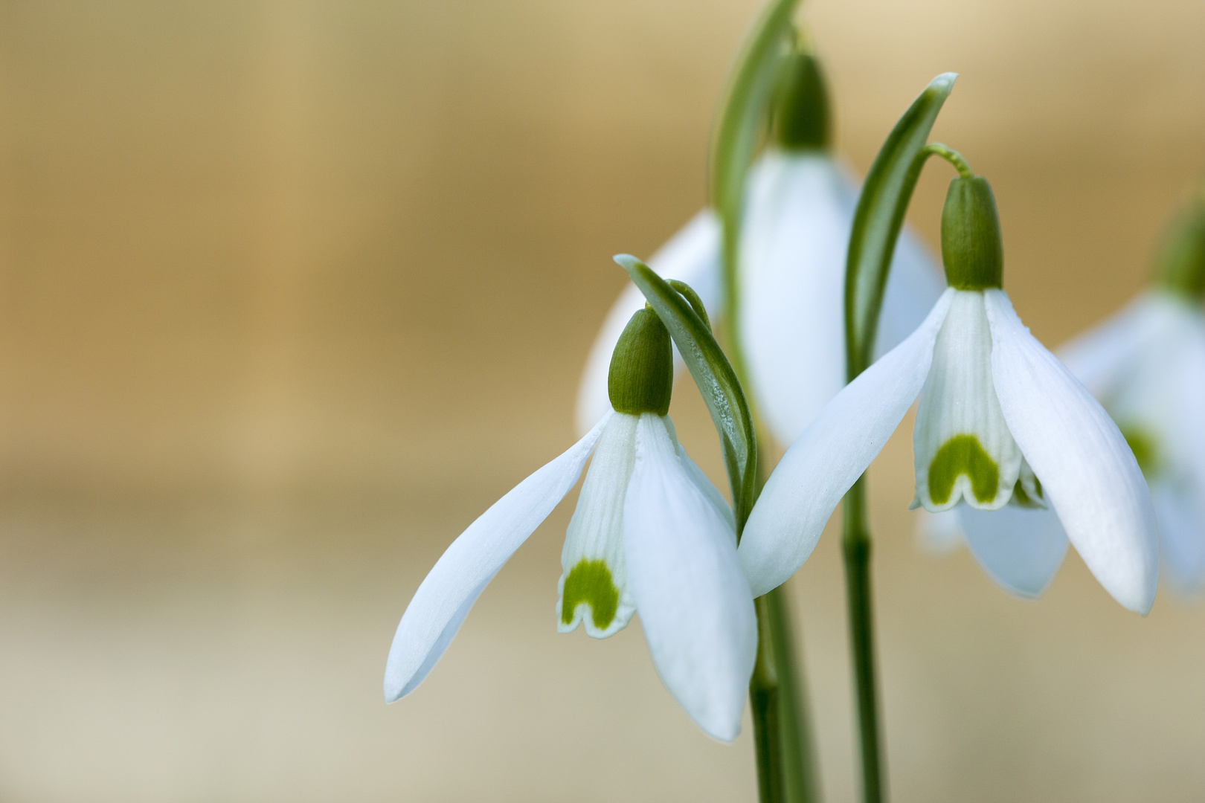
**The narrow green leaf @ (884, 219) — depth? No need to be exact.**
109 mm

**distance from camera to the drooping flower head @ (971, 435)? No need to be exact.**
98 mm

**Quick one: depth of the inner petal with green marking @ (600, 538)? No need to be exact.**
96 mm

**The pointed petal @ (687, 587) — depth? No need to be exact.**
86 mm

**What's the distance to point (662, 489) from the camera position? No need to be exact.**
92 mm

